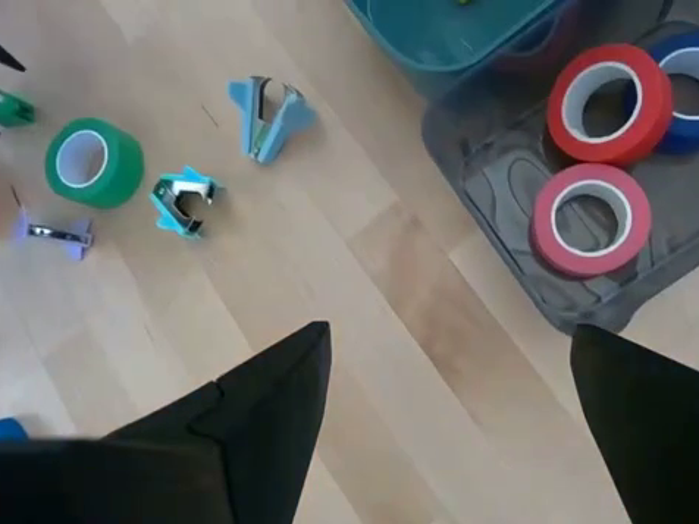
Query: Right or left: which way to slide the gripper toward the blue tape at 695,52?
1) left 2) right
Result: 2) right
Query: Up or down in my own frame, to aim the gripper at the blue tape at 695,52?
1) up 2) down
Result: 1) up
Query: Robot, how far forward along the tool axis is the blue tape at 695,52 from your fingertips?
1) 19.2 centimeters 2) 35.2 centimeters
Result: 1) 19.2 centimeters
